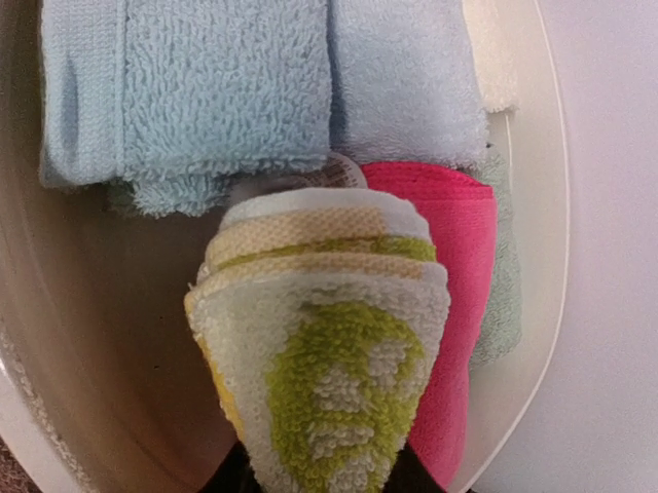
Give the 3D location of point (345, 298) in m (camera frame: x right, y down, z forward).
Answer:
(0.005, 0.009, 0.064)

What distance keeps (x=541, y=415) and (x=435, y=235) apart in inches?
11.02

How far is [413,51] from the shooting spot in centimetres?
10.6

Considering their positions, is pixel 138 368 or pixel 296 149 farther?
pixel 138 368

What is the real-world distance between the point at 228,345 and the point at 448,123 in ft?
0.35

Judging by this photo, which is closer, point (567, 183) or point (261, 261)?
point (261, 261)

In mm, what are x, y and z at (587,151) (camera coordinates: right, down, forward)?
(178, -64, 182)

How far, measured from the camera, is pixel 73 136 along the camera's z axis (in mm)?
52

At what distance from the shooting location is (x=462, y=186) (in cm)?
12.1

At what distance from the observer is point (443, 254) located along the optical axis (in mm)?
118

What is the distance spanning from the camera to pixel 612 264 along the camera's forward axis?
18.8 centimetres

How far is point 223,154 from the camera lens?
0.07 metres

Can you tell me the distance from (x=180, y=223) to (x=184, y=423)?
0.279 feet

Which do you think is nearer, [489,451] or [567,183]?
[489,451]

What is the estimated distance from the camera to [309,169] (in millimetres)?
82

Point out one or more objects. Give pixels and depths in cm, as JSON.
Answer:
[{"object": "rolled yellow-green towel", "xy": [324, 381], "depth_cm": 6.1}, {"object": "hot pink towel", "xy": [458, 308], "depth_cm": 12.3}]

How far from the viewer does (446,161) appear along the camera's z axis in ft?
0.41

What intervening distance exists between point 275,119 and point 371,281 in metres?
0.04
